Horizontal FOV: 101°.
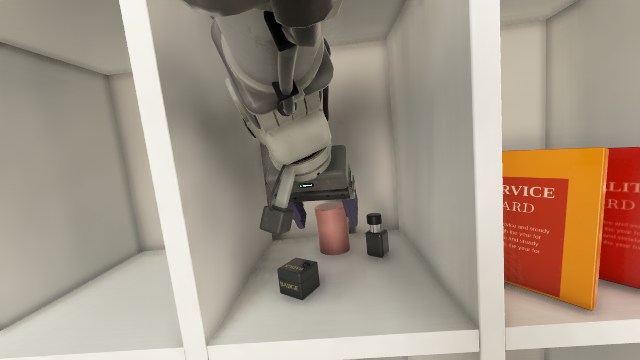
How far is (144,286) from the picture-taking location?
1.350ft

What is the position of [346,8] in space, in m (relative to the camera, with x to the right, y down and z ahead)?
(0.037, -0.240, 0.368)

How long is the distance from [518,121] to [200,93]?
0.56 meters

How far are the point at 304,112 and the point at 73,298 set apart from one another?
45.9 centimetres

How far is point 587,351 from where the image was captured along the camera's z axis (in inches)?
18.28

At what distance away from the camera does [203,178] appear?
0.29 m

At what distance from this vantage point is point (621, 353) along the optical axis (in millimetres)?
406

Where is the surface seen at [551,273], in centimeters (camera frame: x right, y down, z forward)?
(24.7, 10.0, 28.1)

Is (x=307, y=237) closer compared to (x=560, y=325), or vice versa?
(x=560, y=325)

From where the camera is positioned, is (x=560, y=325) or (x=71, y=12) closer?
(x=560, y=325)

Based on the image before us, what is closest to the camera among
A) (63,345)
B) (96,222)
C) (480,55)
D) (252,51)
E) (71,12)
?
(252,51)

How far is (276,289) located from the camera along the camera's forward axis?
0.36 metres

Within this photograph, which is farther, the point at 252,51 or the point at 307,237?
the point at 307,237

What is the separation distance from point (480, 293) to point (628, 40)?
413 millimetres

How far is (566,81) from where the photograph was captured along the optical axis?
1.490 ft

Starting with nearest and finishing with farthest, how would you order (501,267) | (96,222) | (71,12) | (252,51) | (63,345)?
(252,51)
(501,267)
(63,345)
(71,12)
(96,222)

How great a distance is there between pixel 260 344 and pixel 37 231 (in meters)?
0.38

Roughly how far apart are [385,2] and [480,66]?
21.3cm

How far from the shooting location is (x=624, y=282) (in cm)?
28.9

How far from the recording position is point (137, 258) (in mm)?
538

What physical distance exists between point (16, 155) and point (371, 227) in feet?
1.71

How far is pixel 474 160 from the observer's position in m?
0.23

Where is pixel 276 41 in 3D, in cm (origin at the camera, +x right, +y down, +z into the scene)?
(-1.2, -3.9, 7.4)
